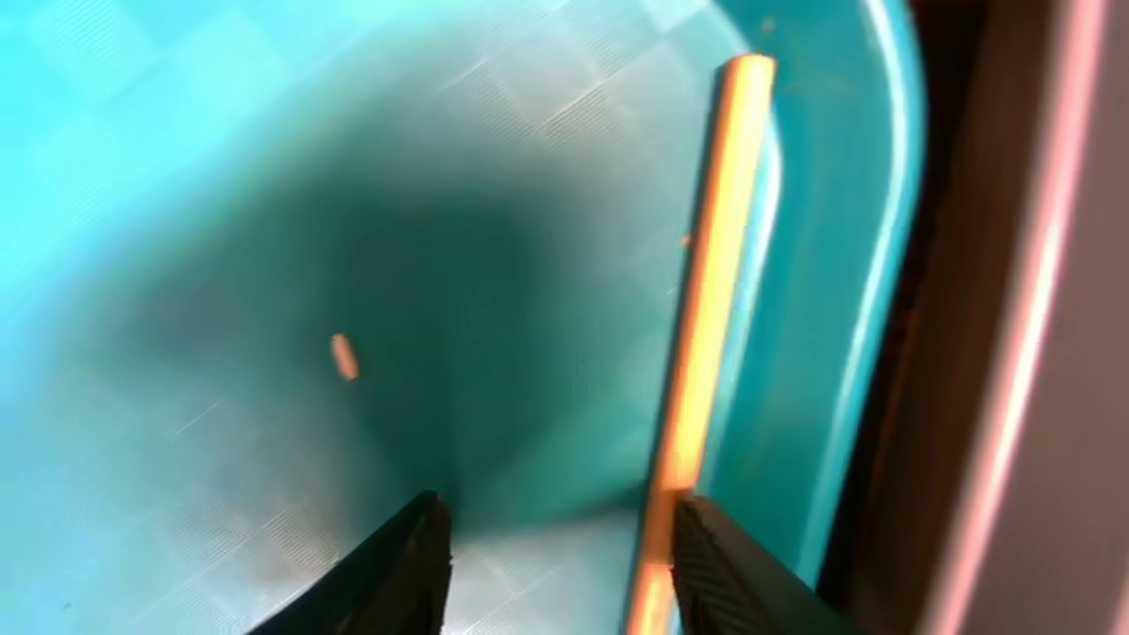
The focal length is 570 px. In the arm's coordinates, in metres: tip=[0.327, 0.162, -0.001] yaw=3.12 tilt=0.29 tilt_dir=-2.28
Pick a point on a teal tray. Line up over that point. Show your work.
Teal tray: pixel (390, 173)
Spot straight below the gripper: (554, 514)
Error right in the picture ≈ -0.024 m
Error up in the picture ≈ 0.056 m
Picture right, in the arm's axes = (cos(yaw), sin(yaw)) = (cos(3.12), sin(3.12)) = (-1.000, 0.022)
Picture up, in the arm's axes = (-sin(yaw), cos(yaw)) = (-0.022, -1.000)
Move = error right × picture right + error up × picture up = -0.024 × (-1.000, 0.022) + 0.056 × (-0.022, -1.000) = (0.023, -0.057) m
Goal = tip + move = (0.327, 0.162) + (0.023, -0.057) = (0.350, 0.105) m
Length of the move = √(0.023² + (-0.057)²) = 0.061 m
Lined up before the move (within 0.02 m)? 0.061 ≥ 0.02, so no
